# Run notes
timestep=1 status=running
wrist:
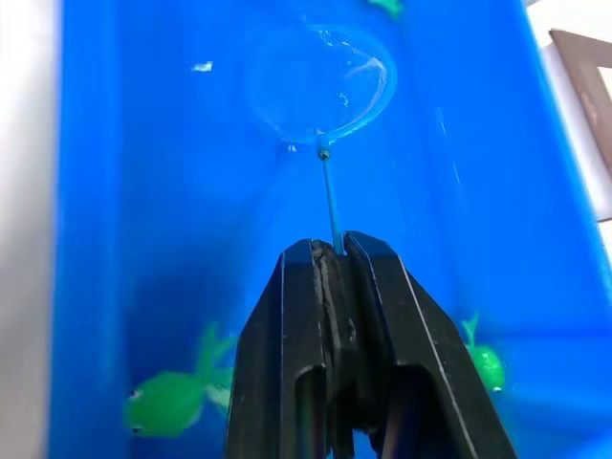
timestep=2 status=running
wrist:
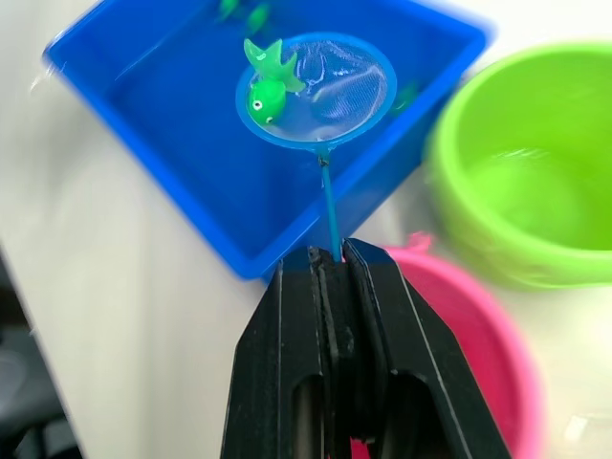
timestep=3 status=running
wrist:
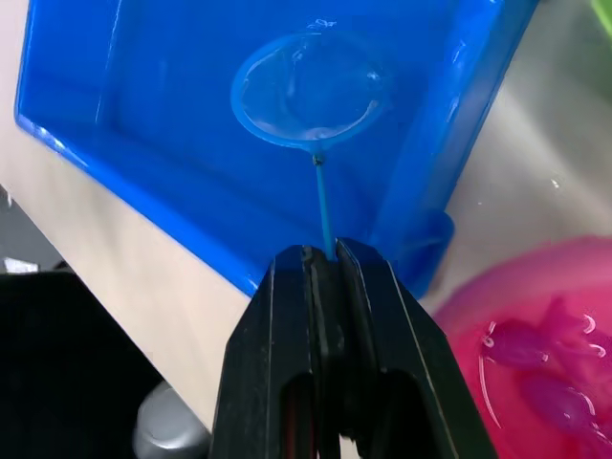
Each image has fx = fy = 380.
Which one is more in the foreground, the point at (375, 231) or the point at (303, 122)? Looks like the point at (375, 231).
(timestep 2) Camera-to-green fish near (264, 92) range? Somewhere near 0.177 metres.
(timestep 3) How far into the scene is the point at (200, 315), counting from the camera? Around 0.280 metres.
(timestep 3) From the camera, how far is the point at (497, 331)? Approximately 0.150 metres.
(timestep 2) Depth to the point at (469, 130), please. It's about 0.198 metres away.
